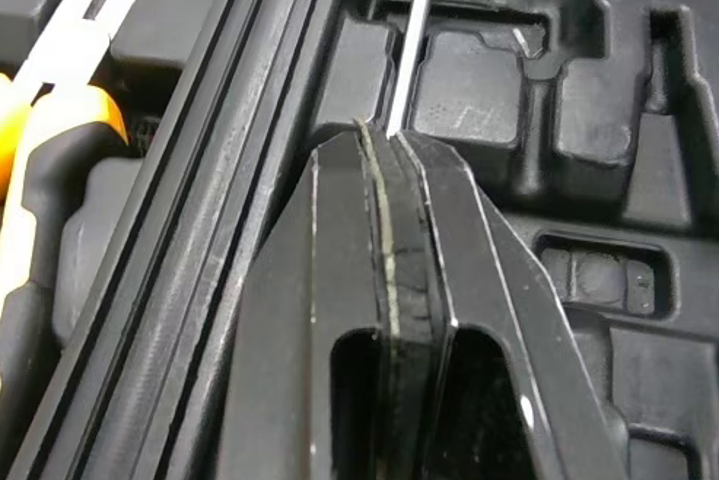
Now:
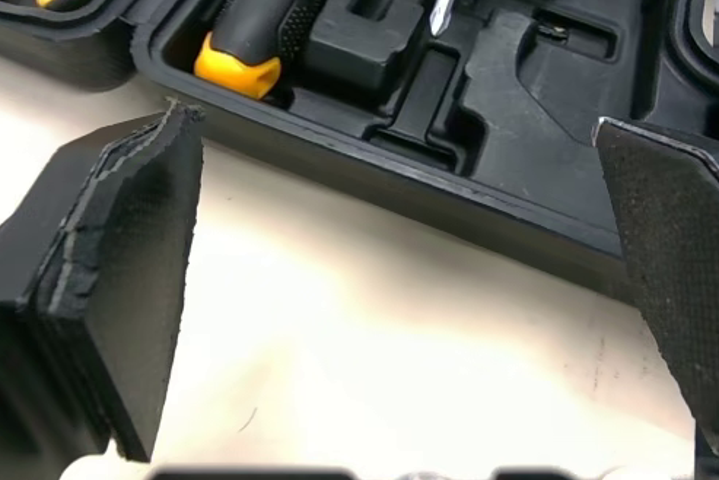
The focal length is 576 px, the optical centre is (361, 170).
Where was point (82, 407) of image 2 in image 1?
on the gripper
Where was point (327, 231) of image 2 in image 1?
out of view
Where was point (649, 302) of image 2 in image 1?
on the gripper
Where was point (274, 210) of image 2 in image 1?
out of view
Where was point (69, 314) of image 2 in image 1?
on the gripper
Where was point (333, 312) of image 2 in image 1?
out of view
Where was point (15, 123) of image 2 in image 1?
out of view
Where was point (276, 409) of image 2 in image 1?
out of view
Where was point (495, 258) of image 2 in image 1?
out of view
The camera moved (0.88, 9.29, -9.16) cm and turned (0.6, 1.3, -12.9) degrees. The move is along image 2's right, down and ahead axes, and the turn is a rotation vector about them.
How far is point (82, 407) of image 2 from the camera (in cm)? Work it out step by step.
Same point in image 1: it moves with the camera, so can't triangulate
Estimated depth ≈ 6.3 cm
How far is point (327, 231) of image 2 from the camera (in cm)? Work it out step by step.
Same point in image 1: out of view, so can't triangulate
Estimated depth ≈ 17.4 cm
